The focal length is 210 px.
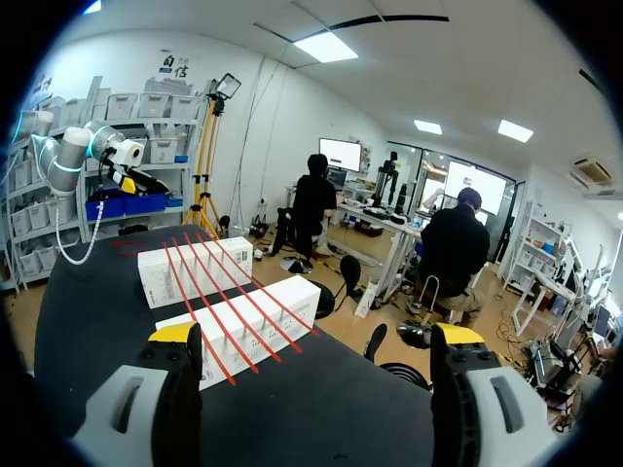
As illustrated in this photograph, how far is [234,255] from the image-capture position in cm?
44.6

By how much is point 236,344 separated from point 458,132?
484.4 centimetres

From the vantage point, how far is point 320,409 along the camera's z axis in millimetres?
233

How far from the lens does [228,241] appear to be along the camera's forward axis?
46.6 centimetres

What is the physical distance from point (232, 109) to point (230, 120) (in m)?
0.151

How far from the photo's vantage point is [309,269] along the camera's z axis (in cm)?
218.1

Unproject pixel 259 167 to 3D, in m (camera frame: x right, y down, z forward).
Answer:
(-0.835, -1.027, 2.790)

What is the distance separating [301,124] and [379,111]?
2.006m

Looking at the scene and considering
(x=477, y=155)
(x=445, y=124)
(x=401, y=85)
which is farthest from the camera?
(x=477, y=155)

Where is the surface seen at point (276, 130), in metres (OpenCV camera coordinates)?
(-0.597, -1.614, 2.744)

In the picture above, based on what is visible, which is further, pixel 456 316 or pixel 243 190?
pixel 243 190

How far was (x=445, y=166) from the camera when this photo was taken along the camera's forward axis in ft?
15.228

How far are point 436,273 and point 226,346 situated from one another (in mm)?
1288

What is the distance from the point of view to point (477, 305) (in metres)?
1.127

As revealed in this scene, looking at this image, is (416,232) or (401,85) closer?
(416,232)

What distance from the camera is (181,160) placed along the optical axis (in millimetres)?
1560

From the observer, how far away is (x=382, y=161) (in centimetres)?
569.4

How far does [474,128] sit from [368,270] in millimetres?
3305

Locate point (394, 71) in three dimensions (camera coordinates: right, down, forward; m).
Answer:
(1.031, -2.205, 1.891)

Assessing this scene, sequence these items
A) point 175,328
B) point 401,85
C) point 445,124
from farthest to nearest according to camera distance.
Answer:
point 445,124, point 401,85, point 175,328

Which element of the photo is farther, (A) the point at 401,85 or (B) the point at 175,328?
(A) the point at 401,85

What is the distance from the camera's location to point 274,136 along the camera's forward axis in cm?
276.4

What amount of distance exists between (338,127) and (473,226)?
3552 mm
